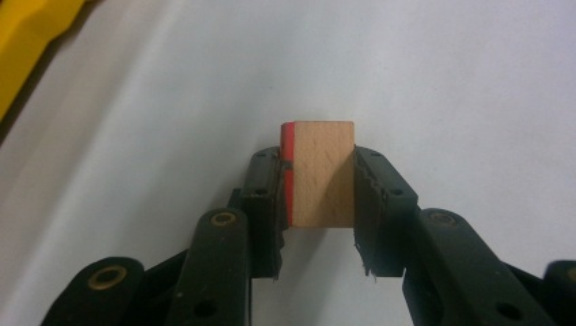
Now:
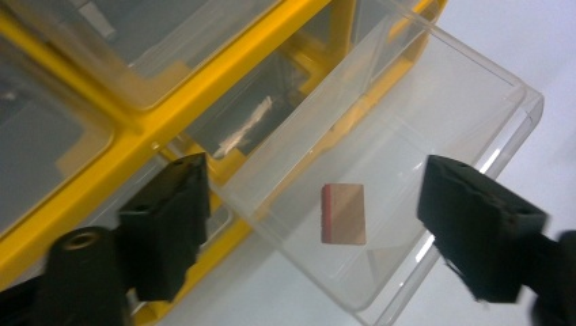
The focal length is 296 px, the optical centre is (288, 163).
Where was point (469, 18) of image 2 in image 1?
out of view
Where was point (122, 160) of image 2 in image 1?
out of view
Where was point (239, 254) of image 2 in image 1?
out of view
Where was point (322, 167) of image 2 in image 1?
[73, 76]
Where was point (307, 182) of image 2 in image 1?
[48, 120]
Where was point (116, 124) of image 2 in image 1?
out of view
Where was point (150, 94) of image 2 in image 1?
out of view
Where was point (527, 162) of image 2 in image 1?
out of view
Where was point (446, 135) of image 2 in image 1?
out of view
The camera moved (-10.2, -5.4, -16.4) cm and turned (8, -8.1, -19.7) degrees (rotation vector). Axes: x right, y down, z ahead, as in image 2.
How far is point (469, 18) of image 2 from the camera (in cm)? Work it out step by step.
In image 1: out of view, so can't triangulate
Estimated depth ≈ 36.5 cm
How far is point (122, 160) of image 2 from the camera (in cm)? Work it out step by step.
In image 1: out of view, so can't triangulate
Estimated depth ≈ 11.1 cm
